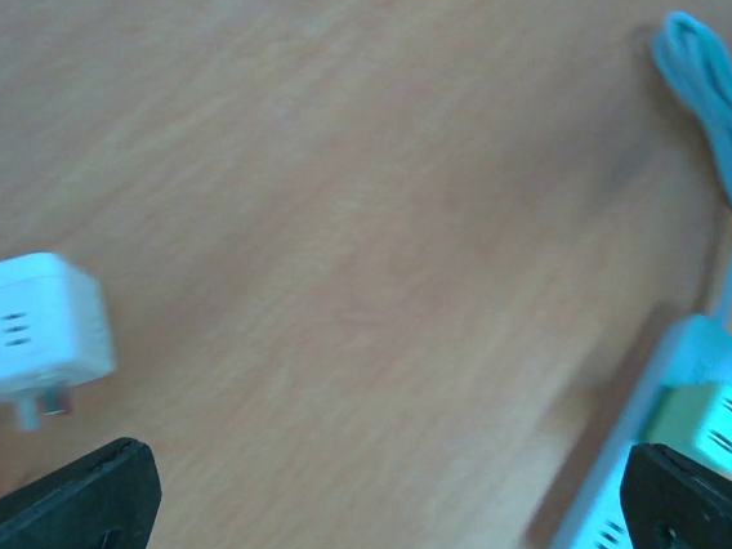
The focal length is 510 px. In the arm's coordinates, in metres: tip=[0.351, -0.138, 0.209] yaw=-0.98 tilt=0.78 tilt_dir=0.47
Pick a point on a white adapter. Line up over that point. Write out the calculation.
White adapter: at (38, 334)
Where the gripper would land: (353, 461)
Gap right in the image ≈ -0.149 m
Gap up in the image ≈ 0.054 m
Image right, in the arm's axes = (cos(yaw), sin(yaw)) = (cos(-0.98), sin(-0.98)) = (0.557, -0.830)
Image up, in the arm's axes = (-sin(yaw), cos(yaw)) = (0.830, 0.557)
Move = gap right × image right + gap up × image up = -0.149 × (0.557, -0.830) + 0.054 × (0.830, 0.557) = (-0.038, 0.154) m
Goal = tip + move = (0.351, -0.138) + (-0.038, 0.154) = (0.313, 0.016) m
Length of the move = √((-0.038)² + 0.154²) = 0.159 m
Already lined up (within 0.02 m)? 0.159 ≥ 0.02, so no
